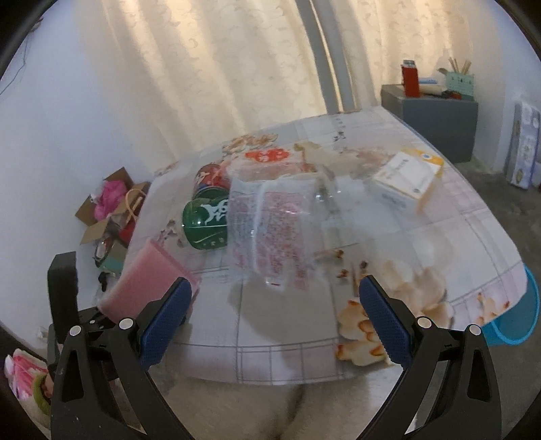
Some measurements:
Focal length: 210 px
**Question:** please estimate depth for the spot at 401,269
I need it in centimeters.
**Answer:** The spot at 401,269 sits about 20 centimeters away.

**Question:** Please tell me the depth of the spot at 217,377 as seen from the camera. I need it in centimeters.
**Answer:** I'd say 18 centimeters.

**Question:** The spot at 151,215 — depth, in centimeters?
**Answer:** The spot at 151,215 sits about 47 centimeters away.

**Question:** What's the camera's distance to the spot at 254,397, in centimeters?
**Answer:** 16 centimeters from the camera.

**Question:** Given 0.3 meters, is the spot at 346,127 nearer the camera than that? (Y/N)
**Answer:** N

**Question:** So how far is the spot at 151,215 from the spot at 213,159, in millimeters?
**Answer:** Looks like 229 millimeters.

